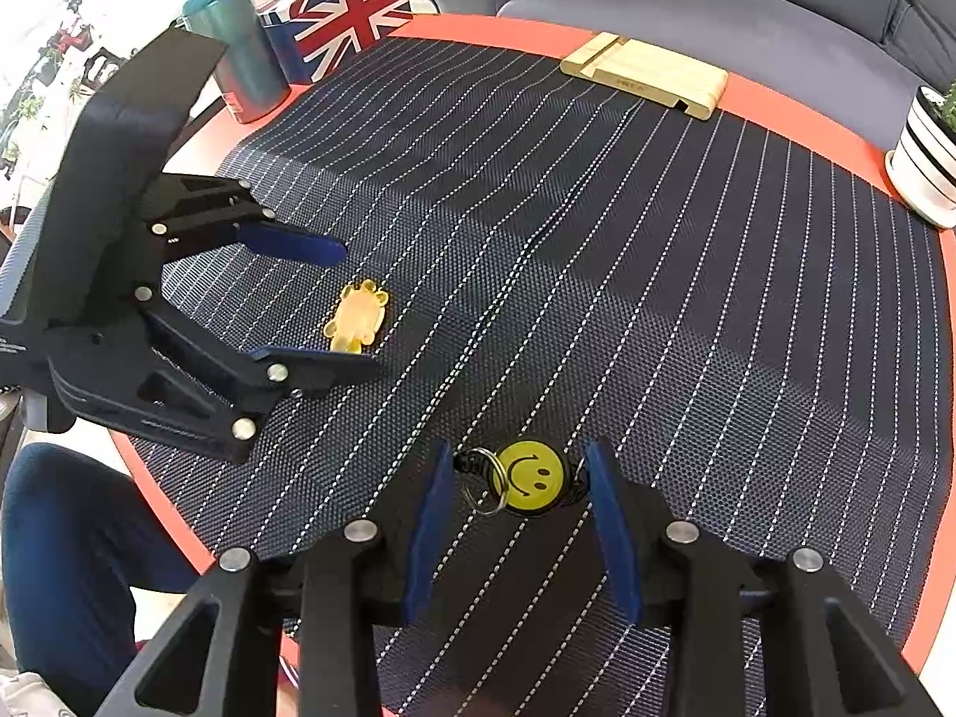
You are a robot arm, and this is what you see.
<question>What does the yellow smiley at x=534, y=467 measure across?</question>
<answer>~1.6cm</answer>
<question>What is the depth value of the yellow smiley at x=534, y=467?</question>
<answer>~11.8cm</answer>
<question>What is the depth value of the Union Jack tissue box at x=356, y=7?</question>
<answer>~32.0cm</answer>
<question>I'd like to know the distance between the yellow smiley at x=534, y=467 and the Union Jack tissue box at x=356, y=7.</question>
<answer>~46.8cm</answer>
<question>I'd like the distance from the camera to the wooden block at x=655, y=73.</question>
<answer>~28.0cm</answer>
